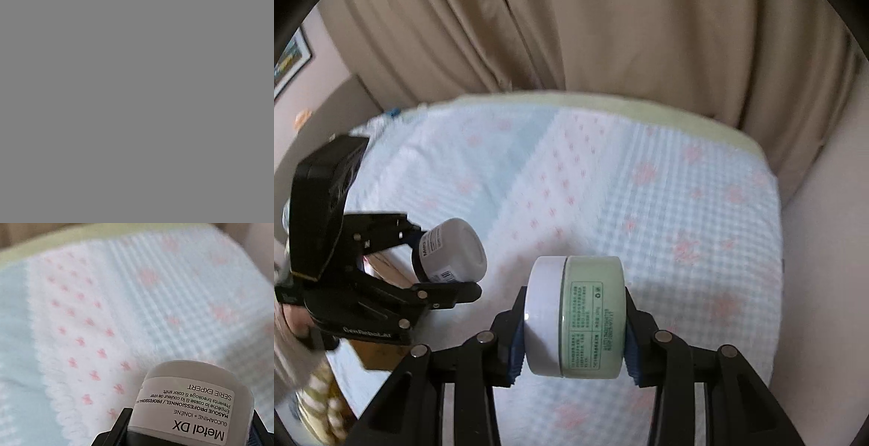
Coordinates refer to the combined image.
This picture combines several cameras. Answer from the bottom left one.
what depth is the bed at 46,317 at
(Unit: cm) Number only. 37.9
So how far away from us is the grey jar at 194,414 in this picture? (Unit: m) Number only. 0.082
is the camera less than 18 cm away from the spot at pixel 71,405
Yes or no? No.
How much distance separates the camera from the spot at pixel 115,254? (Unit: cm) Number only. 46.1
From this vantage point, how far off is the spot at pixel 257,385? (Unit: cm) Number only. 32.3
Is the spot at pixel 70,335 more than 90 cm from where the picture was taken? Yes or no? No.
